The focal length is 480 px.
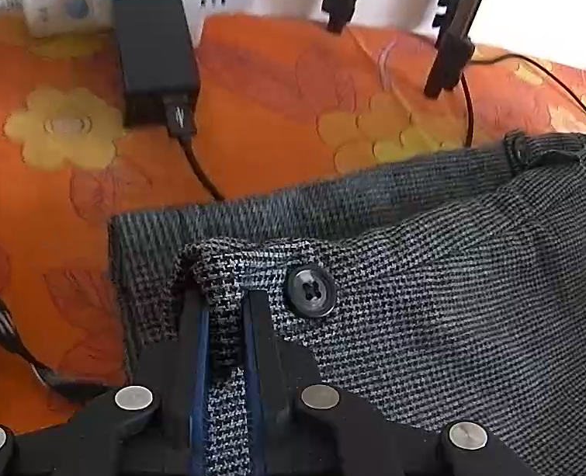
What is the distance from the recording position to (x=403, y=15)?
367 mm

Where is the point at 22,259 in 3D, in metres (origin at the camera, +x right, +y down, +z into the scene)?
(-0.112, 0.012, 0.177)

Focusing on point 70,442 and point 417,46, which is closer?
point 70,442

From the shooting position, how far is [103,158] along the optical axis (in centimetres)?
21.8

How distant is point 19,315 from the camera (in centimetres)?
16.4

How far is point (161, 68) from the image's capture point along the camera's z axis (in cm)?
20.5

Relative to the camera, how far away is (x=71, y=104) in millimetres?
231

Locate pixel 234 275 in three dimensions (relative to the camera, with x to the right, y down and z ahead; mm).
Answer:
(-14, 9, 117)

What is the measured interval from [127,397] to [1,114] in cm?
20.8

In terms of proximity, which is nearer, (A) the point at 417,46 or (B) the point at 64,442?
(B) the point at 64,442

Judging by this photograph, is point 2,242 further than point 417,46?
No

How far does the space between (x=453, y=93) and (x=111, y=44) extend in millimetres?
250

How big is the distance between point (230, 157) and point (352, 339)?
129mm

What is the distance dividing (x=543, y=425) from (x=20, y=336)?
0.197m

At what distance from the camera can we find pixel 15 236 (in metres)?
0.181

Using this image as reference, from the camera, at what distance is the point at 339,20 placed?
33.1cm

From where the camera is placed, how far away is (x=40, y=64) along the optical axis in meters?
0.241

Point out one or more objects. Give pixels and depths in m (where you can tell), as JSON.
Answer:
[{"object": "orange flower-print bed cover", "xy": [274, 101], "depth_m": 0.273}, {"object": "dark round waistband button", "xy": [310, 289], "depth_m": 0.142}, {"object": "grey houndstooth woven pants", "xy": [507, 287]}]
